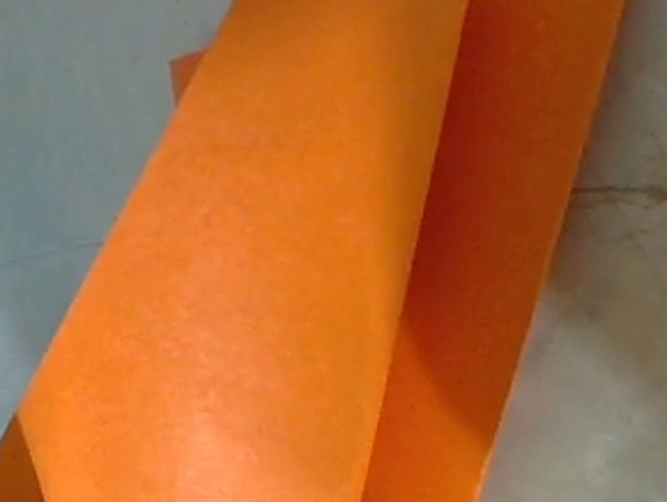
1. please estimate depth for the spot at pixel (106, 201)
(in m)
0.164 metres
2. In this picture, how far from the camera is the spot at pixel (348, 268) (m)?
0.087 metres
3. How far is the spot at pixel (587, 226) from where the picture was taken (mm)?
96 millimetres
